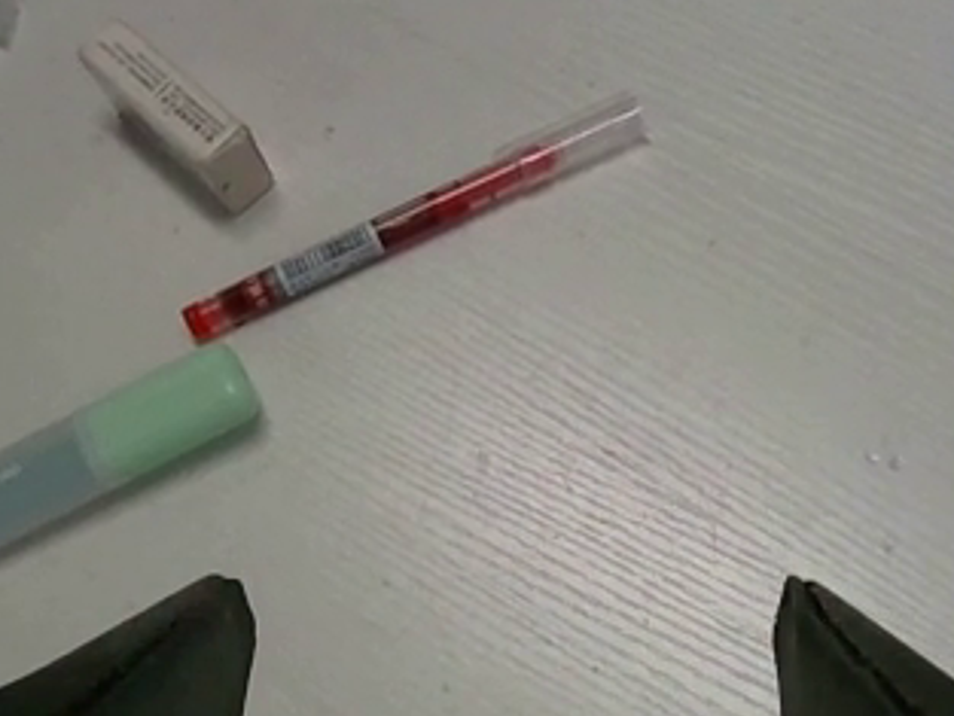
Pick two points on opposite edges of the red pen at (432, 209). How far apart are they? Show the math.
Actual span ≈ 14.1 cm
Opposite edges: (188, 322), (642, 113)
Span in pixels = √((642 − 188)² + (322 − 113)²) = 500 px
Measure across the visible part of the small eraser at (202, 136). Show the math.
Actual span ≈ 6.1 cm
Opposite edges: (94, 39), (264, 192)
Span in pixels = √((264 − 94)² + (192 − 39)²) = 229 px
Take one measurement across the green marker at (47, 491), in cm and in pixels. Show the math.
Actual span ≈ 2.3 cm
Opposite edges: (22, 441), (62, 520)
Span in pixels = √((62 − 22)² + (520 − 441)²) = 89 px
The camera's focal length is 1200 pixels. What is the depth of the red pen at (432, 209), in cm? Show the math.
Distance from the camera = focal length × actual span / span in pixels = 1200 × 14.1 / 500 = 33.8 cm
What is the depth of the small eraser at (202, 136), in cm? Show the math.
Distance from the camera = focal length × actual span / span in pixels = 1200 × 6.1 / 229 = 32.0 cm
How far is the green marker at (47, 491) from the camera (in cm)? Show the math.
Distance from the camera = focal length × actual span / span in pixels = 1200 × 2.3 / 89 = 31.0 cm
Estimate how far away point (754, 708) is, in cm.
29.6
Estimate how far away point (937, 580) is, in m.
0.30
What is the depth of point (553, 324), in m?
0.33
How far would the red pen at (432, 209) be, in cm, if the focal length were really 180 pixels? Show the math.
Distance from the camera = focal length × actual span / span in pixels = 180 × 14.1 / 500 = 5.1 cm
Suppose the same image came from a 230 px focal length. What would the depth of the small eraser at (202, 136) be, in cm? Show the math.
Distance from the camera = focal length × actual span / span in pixels = 230 × 6.1 / 229 = 6.1 cm
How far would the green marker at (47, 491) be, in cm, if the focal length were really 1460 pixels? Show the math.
Distance from the camera = focal length × actual span / span in pixels = 1460 × 2.3 / 89 = 37.7 cm
